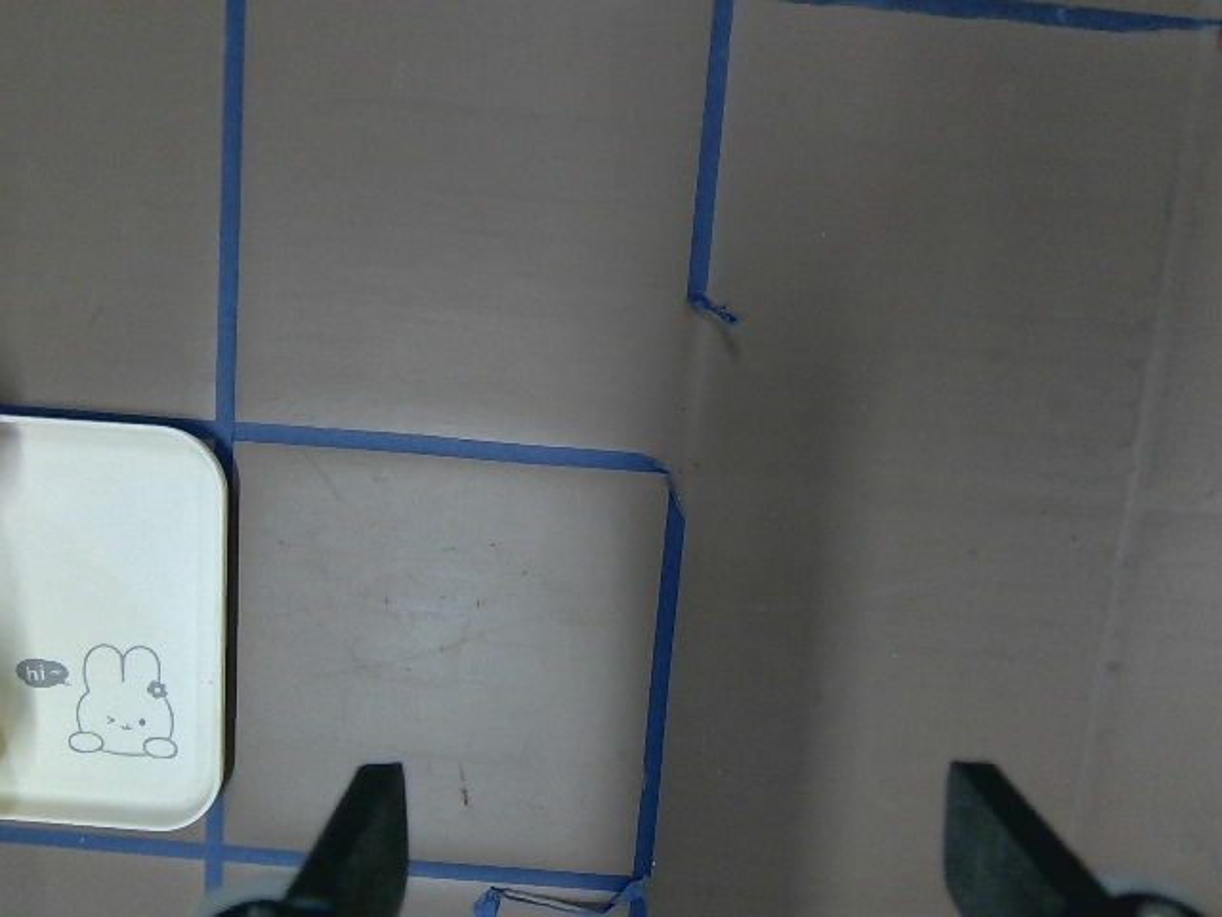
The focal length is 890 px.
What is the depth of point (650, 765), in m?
0.49
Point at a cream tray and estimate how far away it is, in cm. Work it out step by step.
Location: (113, 574)
Edge pixels: (119, 415), (119, 828)
Size in the image = 828 − 415 = 413 px
Actual size ≈ 22.9 cm
Distance = focal length × actual size ÷ size in the image = 890 × 22.9 ÷ 413 = 49.3 cm
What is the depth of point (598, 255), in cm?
45.2
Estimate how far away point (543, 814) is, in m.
0.49
